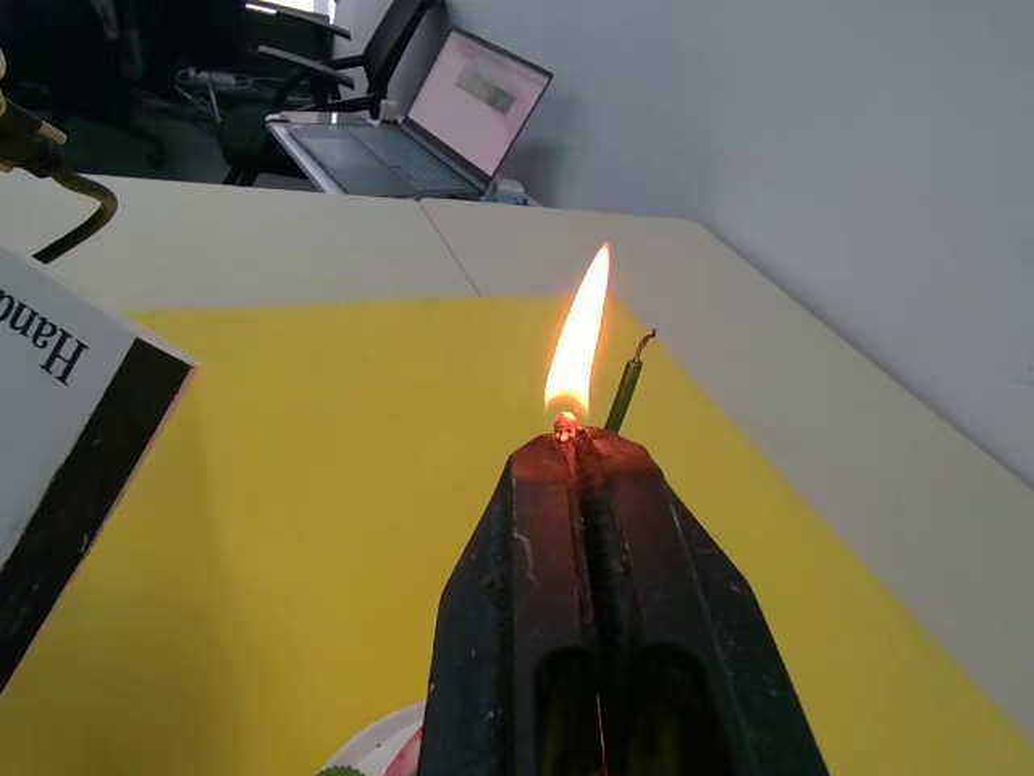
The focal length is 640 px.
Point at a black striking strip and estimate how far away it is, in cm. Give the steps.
Pixel: (88, 484)
Endpoints: (43, 498), (98, 529)
Apparent size = √((98 − 43)² + (529 − 498)²) = 63 px
Actual size ≈ 1.2 cm
Distance from the camera = focal length × actual size ÷ apparent size = 640 × 1.2 ÷ 63 = 12.2 cm
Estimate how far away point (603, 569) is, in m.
0.069
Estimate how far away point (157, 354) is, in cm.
12.8
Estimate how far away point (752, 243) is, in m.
0.789
